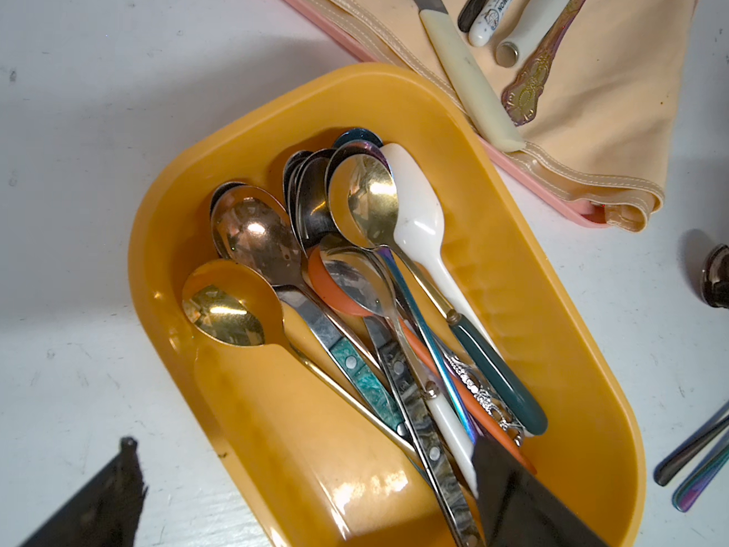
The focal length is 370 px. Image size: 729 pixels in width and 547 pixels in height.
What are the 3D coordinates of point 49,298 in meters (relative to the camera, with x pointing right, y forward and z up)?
(-0.156, 0.164, -0.012)

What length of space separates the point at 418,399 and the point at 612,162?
0.691 feet

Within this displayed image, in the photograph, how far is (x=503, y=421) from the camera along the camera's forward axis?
241mm

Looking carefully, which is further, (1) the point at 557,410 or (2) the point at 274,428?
(1) the point at 557,410

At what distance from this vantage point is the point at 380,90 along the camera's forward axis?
0.18 meters

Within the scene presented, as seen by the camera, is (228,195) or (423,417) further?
(423,417)

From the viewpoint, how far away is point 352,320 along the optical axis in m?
0.21

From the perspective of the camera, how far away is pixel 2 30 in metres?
0.16

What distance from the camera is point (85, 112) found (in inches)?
6.86

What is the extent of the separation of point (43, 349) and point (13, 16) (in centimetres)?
16.3

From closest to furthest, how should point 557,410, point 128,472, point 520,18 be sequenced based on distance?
1. point 128,472
2. point 557,410
3. point 520,18

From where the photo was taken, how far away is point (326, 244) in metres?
0.19

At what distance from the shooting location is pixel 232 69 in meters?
0.21

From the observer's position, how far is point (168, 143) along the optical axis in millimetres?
190

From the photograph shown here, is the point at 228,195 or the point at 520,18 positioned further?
the point at 520,18

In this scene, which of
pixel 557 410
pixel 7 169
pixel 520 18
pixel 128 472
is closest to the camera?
pixel 128 472

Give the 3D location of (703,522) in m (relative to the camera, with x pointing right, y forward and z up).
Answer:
(0.239, 0.321, -0.166)

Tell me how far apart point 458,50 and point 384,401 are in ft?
0.69

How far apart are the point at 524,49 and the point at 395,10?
9.2 cm

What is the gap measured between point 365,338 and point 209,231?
10.1 cm

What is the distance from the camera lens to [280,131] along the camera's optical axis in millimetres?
164

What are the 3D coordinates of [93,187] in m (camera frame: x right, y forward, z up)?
(-0.142, 0.174, 0.042)

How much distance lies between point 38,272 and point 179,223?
8.4 cm
